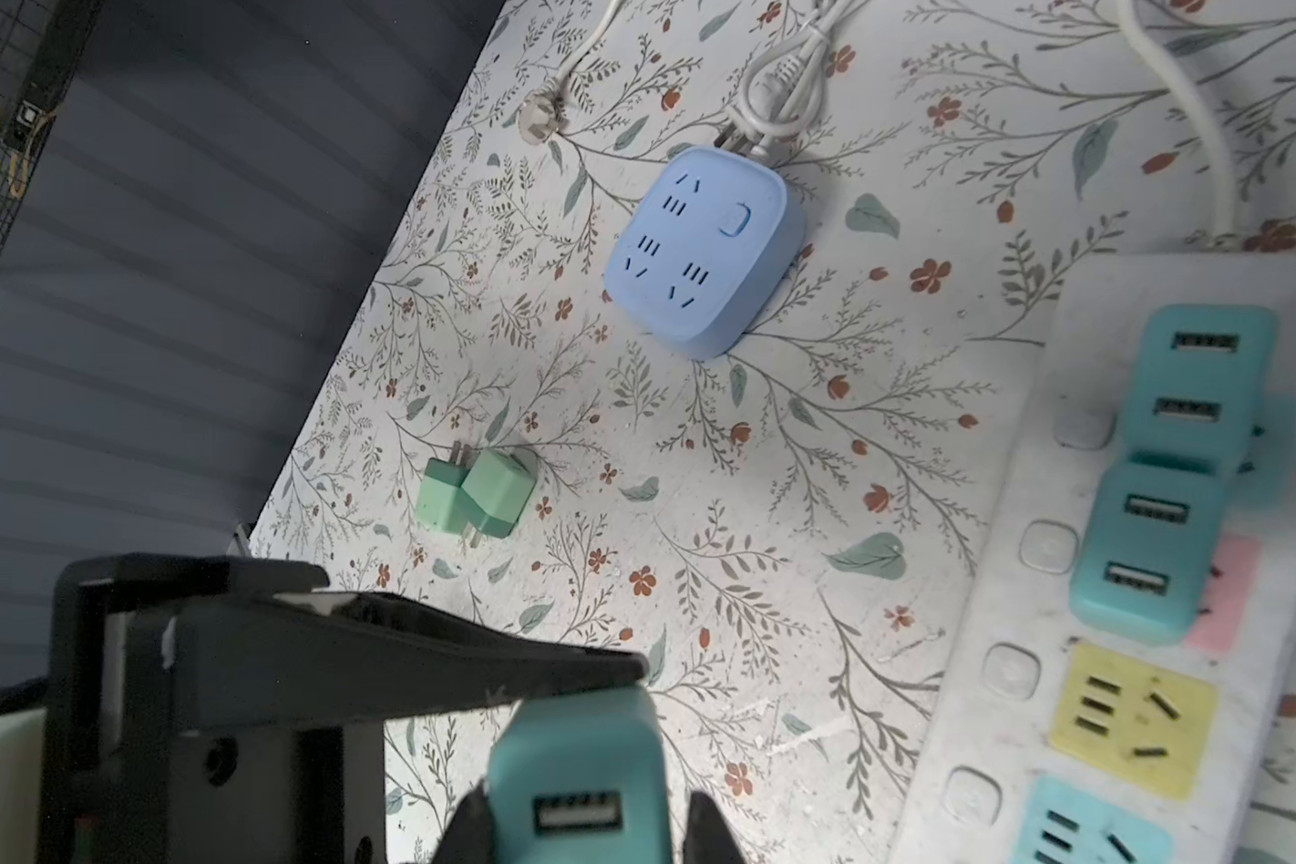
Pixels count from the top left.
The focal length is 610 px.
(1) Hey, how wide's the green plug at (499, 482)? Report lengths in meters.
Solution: 0.045 metres
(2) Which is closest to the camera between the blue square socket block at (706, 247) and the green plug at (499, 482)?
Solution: the blue square socket block
